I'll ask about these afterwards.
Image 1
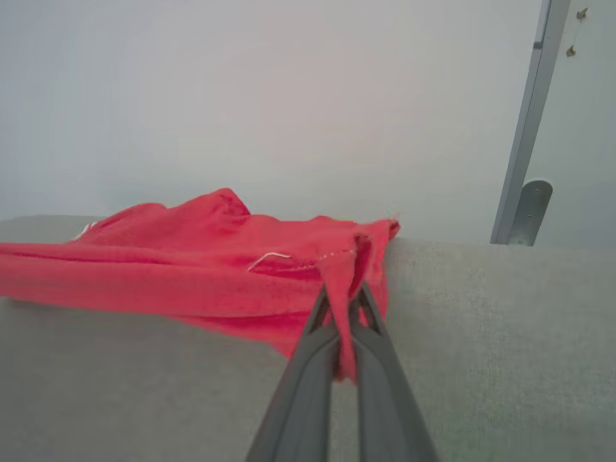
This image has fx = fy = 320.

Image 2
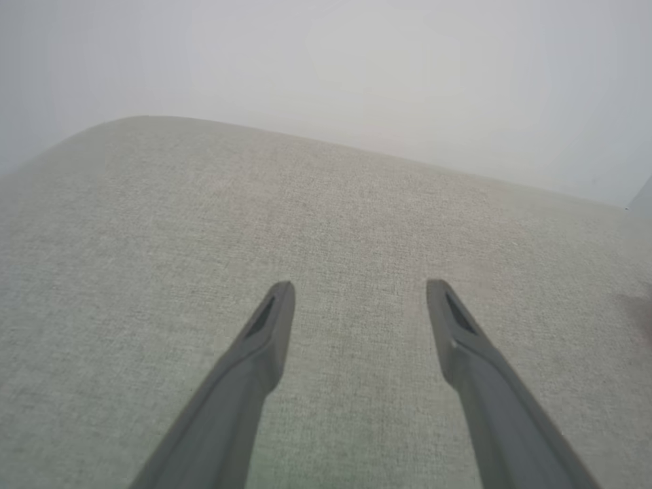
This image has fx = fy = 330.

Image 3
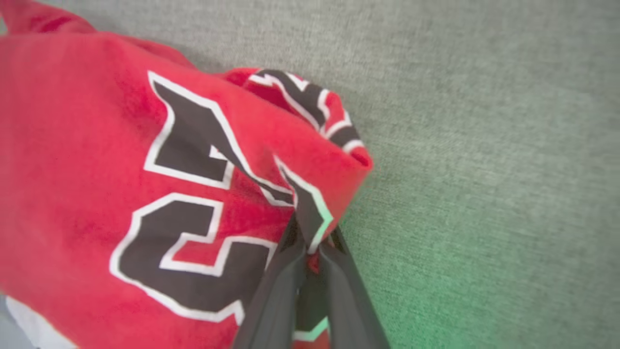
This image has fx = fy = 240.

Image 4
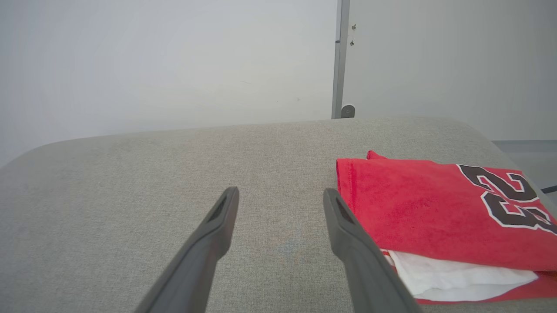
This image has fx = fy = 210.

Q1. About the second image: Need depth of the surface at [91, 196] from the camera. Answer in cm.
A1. ~27.5 centimeters

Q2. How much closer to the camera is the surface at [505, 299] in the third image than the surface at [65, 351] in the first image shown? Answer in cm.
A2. 19.9 centimeters

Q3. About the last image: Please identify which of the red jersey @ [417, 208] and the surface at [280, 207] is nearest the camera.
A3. the red jersey @ [417, 208]

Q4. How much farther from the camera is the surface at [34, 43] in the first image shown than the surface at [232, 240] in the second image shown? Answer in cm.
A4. 29.5 centimeters

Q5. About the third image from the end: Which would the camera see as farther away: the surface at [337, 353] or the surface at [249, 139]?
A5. the surface at [249, 139]

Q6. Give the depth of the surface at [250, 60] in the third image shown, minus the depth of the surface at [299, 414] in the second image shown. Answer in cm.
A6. -5.0 centimeters

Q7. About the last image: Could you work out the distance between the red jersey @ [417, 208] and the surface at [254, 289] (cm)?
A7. ~18.4 centimeters

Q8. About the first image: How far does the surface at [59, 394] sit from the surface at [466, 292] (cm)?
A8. ~32.2 centimeters

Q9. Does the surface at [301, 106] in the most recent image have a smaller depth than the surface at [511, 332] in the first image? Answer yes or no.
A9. no

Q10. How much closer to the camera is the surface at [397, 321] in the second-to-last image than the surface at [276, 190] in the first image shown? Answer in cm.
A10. 49.0 centimeters

